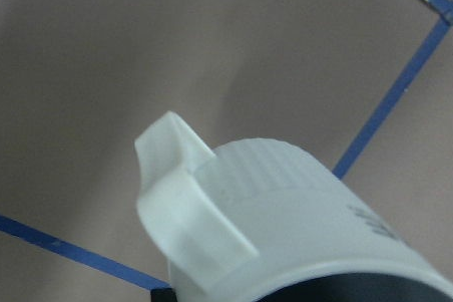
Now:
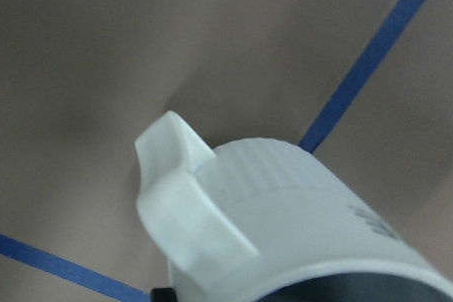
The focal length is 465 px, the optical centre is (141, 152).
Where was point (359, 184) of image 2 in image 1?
[364, 190]
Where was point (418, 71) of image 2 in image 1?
[414, 94]
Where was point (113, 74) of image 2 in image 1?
[156, 101]
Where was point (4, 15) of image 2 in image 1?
[65, 53]
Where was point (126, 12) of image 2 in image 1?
[168, 49]
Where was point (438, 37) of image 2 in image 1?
[431, 65]
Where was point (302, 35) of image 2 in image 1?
[316, 65]
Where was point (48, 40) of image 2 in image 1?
[102, 73]
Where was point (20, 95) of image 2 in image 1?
[76, 120]
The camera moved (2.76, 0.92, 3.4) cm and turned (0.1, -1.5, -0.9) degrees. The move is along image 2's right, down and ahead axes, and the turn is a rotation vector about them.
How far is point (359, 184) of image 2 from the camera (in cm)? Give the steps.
In image 1: (364, 190)
Lens distortion: small
With the camera's turn undone = (364, 190) rotated by (-0.1, 1.5, 0.9) degrees = (379, 195)
Parallax in x = 379 − 359 = 20 px
Pixels from centre = 379 − 141 = 238 px
Depth = (focal length × move right − pixels from centre × move ahead) ÷ parallax = (465 × 2.76 − 238 × 3.4) ÷ 20 = (1283.4 − 809.2) ÷ 20 = 474.2 ÷ 20 = 23.7 cm
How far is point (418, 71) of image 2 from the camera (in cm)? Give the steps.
In image 1: (414, 94)
Lens distortion: small
With the camera's turn undone = (414, 94) rotated by (-0.1, 1.5, 0.9) degrees = (431, 98)
Parallax in y = 98 − 71 = 27 px
Pixels from centre = 98 − 152 = -54 px
Depth = (focal length × move down − pixels from centre × move ahead) ÷ parallax = (465 × 0.92 − (-54) × 3.4) ÷ 27 = (427.8 − (-183.6)) ÷ 27 = 611.4 ÷ 27 = 22.6 cm
